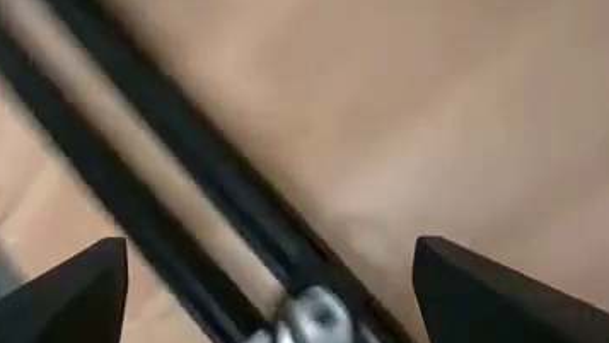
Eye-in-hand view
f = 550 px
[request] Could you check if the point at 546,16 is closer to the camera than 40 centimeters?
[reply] yes
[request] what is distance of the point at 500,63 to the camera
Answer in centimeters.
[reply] approx. 21.0 centimeters
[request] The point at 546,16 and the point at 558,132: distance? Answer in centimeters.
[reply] approx. 4.1 centimeters
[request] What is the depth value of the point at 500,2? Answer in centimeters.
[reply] approx. 20.5 centimeters
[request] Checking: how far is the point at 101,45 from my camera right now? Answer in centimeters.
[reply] approx. 25.6 centimeters
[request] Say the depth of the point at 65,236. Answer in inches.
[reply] approx. 12.5 inches
